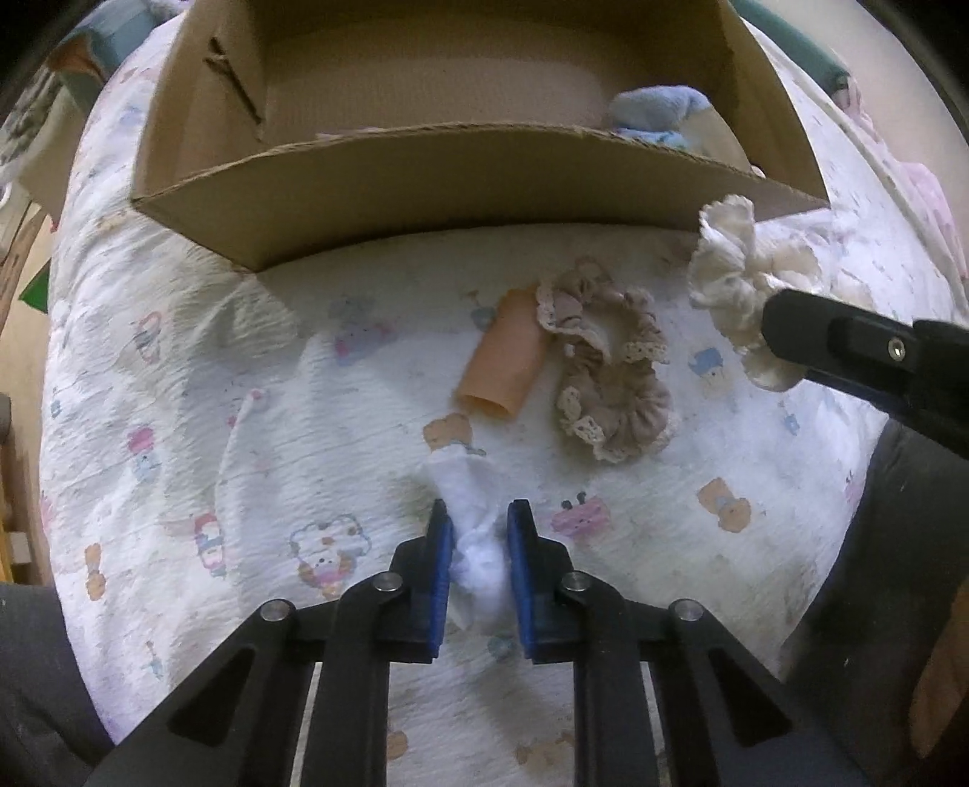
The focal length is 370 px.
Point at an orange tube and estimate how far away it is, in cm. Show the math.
Pixel: (502, 370)
Endpoints: (482, 410), (536, 303)
Apparent size = √((536 − 482)² + (410 − 303)²) = 120 px
Physical size ≈ 4.6 cm
Distance = focal length × physical size / apparent size = 370 × 4.6 / 120 = 14.2 cm
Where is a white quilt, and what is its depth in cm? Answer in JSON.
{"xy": [234, 424], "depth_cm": 12.0}
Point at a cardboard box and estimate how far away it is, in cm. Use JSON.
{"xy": [304, 126], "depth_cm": 13.8}
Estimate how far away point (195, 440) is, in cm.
11.6
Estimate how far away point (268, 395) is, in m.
0.12
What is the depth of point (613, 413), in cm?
13.4
